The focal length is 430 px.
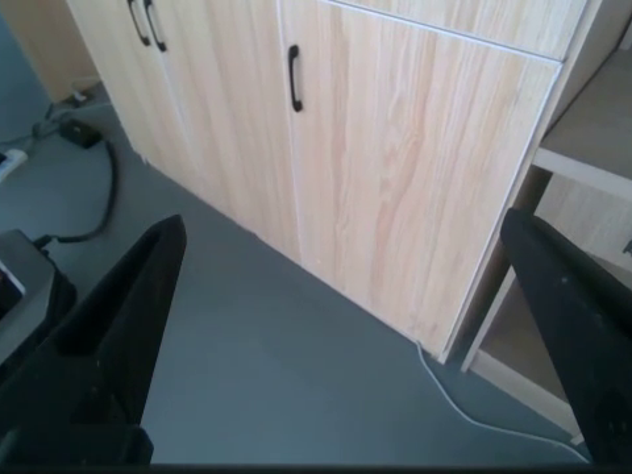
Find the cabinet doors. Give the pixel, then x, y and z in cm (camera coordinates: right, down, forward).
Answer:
(407,146), at (14.3, -14.0, 68.1)

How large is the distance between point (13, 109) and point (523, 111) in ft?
5.940

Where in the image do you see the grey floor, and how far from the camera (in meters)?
(275, 369), 1.006 meters

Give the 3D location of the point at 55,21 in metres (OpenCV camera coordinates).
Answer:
(-0.872, -0.723, 1.426)

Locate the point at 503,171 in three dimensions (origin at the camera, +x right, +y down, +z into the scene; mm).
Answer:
(260, -90, 608)

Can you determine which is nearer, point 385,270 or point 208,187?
point 385,270

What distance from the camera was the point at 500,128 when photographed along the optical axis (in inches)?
22.52

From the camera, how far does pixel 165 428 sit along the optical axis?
36.84 inches

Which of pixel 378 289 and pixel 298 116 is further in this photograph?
pixel 378 289

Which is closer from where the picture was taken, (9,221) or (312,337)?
(312,337)

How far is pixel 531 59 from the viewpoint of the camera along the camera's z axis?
1.645ft

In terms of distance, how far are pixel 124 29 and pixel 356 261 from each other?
73.5 cm

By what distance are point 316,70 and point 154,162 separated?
30.58 inches

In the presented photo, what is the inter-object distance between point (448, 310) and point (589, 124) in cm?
42.4

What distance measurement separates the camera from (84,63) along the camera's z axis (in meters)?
1.539

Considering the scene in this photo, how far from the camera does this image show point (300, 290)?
112.3cm

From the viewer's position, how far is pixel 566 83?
51.3 centimetres

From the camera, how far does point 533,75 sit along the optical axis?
0.510m

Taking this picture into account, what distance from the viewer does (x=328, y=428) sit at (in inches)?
36.57
